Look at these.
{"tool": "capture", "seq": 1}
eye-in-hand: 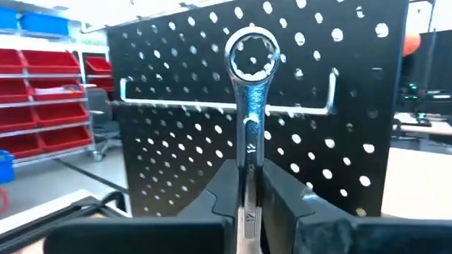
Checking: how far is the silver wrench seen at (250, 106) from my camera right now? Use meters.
0.09 m
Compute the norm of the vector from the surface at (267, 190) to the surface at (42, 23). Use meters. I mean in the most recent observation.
3.97 m
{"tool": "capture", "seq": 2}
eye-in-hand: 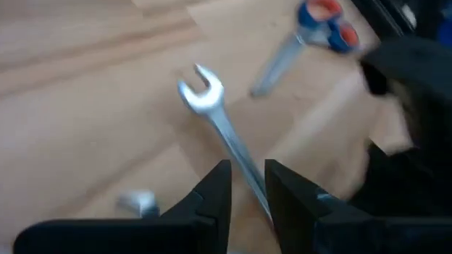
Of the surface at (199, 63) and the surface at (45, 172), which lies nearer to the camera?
the surface at (45, 172)
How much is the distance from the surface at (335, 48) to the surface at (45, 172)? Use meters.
0.30 m
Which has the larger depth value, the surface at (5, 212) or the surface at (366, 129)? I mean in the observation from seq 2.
the surface at (366, 129)
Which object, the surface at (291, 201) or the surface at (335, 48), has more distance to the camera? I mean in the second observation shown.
the surface at (335, 48)
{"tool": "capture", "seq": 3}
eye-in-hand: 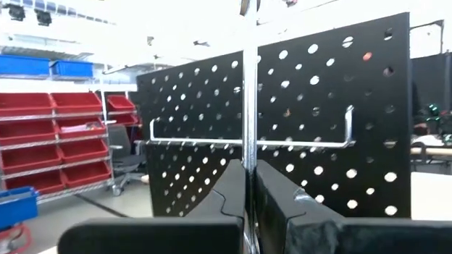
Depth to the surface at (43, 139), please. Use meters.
2.89 m
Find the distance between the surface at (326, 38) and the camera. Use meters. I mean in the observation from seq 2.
0.27 m
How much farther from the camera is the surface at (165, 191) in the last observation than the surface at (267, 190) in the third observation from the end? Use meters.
0.24 m
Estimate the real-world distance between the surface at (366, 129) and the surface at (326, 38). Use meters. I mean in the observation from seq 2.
0.11 m
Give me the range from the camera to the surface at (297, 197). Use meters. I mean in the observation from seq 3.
0.07 m
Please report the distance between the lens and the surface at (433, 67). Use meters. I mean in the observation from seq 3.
2.34 m
